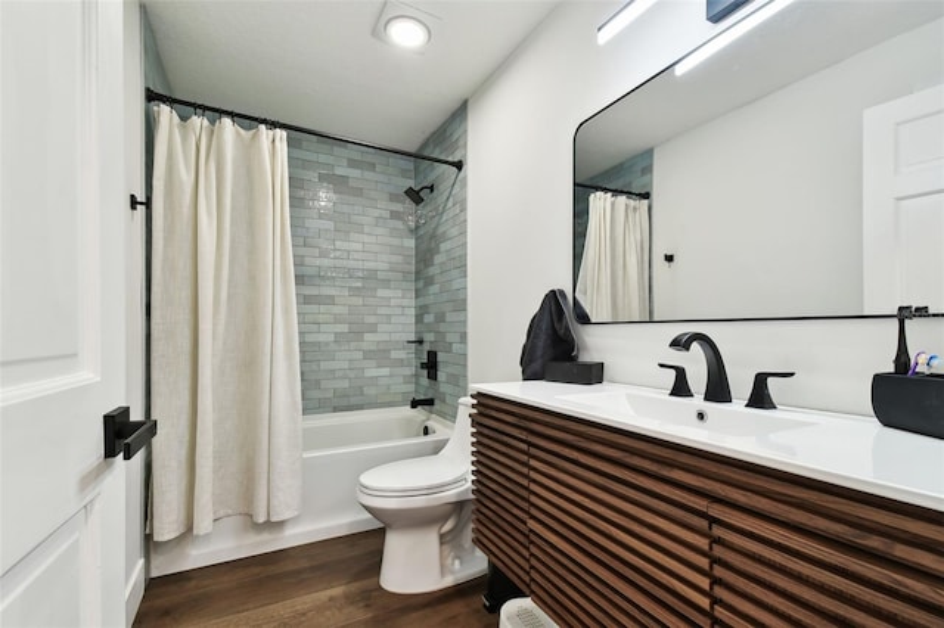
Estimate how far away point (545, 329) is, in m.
1.730
